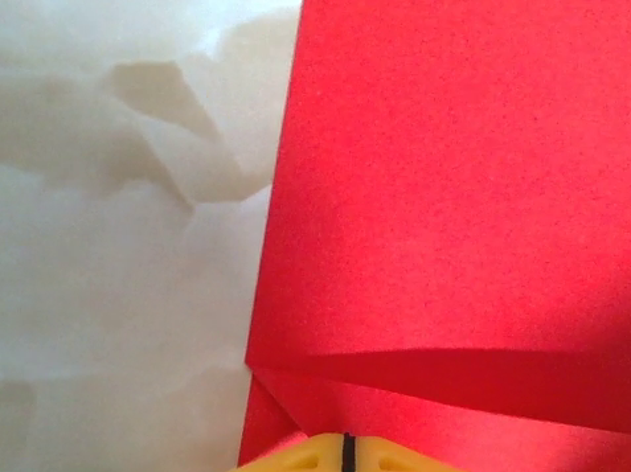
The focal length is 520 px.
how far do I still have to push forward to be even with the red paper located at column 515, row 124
Approx. 3.0 centimetres
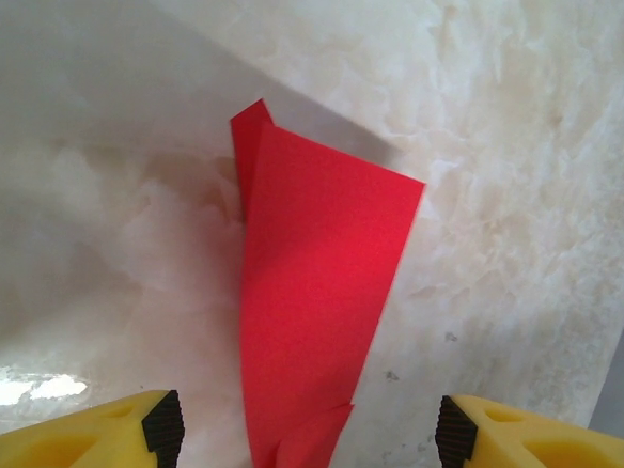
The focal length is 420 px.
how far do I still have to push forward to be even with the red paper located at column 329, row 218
Approx. 7.5 centimetres
